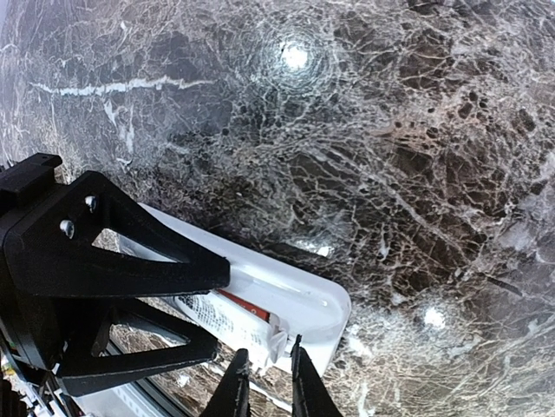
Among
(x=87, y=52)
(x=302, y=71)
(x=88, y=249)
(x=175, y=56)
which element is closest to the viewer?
(x=88, y=249)

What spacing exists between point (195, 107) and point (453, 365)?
0.537 feet

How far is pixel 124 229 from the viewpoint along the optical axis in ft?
0.384

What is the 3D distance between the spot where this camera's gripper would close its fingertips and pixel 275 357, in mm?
12

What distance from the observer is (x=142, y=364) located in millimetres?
113

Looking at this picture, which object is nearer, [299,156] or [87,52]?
[299,156]

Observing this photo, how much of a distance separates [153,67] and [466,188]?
0.506ft

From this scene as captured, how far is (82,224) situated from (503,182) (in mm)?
152

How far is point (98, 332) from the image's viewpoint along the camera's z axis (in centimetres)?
12.1

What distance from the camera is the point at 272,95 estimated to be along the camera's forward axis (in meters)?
0.111

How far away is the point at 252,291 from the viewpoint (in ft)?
0.373

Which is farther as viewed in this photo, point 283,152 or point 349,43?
point 283,152

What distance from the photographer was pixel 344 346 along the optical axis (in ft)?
0.398

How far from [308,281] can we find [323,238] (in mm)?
18

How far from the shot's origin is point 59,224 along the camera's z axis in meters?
0.084

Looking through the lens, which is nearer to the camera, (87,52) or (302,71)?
(302,71)

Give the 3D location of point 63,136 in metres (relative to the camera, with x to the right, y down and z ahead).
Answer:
(-0.174, -0.061, 0.205)

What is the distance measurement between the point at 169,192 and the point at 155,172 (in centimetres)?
1.5

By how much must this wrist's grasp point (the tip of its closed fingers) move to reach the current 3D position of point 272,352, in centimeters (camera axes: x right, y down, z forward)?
(0.1, 0.2, 1.1)

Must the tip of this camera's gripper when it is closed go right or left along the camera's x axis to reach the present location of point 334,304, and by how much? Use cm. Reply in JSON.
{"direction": "right", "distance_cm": 2.4}

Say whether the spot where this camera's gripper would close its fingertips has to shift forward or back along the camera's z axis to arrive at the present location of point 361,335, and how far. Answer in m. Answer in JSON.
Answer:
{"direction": "forward", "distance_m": 0.023}

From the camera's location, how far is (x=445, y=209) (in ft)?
0.295

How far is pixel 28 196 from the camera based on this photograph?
3.45 inches

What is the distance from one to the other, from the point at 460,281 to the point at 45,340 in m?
0.165

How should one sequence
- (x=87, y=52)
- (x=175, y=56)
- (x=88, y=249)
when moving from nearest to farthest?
(x=88, y=249) → (x=175, y=56) → (x=87, y=52)

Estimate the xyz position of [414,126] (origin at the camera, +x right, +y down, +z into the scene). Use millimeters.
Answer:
(49, -28, 89)

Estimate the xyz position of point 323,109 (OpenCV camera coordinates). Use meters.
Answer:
(0.020, -0.036, 0.103)
